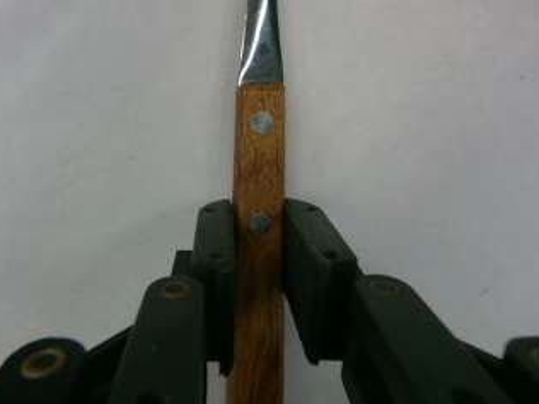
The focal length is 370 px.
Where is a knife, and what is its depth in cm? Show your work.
Pixel: (255, 382)
Opposite edges: (232, 204), (282, 204)
Size in the image = 282 - 232 = 50 px
Physical size ≈ 1.2 cm
Distance = focal length × physical size / size in the image = 370 × 1.2 / 50 = 8.9 cm
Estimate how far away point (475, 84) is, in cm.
11.1
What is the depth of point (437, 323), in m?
0.058
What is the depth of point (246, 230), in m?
0.088
